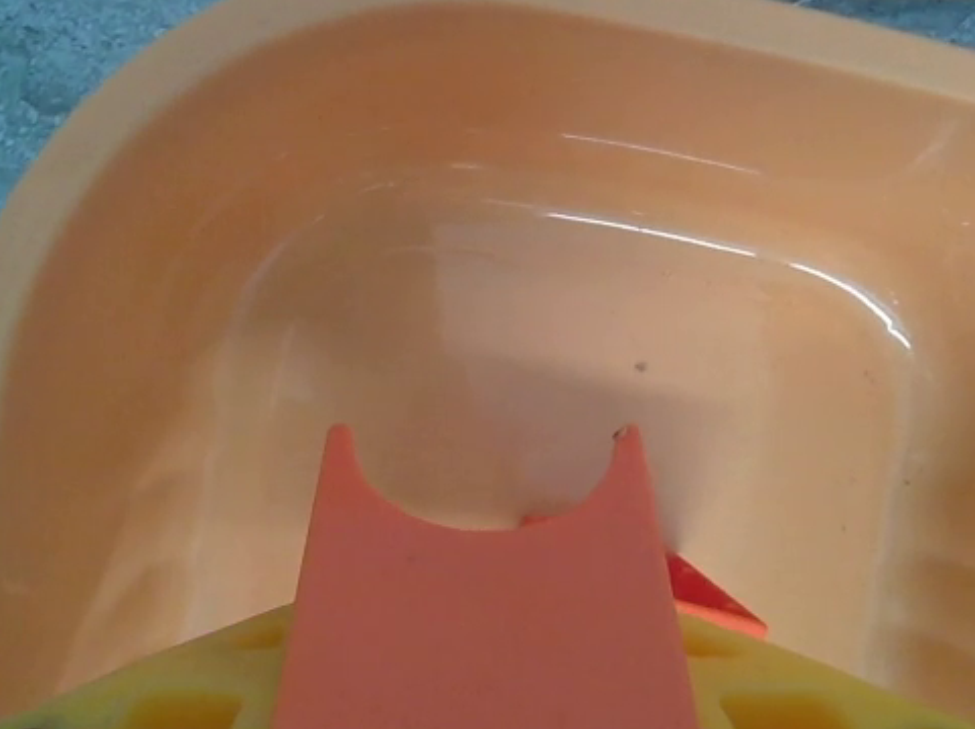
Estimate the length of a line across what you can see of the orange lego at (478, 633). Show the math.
Real size ≈ 3.1 cm
Opposite edges: (290, 633), (680, 633)
Size in pixels = 680 - 290 = 390 px
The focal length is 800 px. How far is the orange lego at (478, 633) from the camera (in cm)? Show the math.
Distance = focal length * real size / size in pixels = 800 * 3.1 / 390 = 6.4 cm
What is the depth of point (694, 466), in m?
0.15
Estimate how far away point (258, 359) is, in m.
0.13
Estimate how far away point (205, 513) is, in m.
0.13
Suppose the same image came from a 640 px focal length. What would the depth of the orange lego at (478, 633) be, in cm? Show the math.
Distance = focal length * real size / size in pixels = 640 * 3.1 / 390 = 5.1 cm
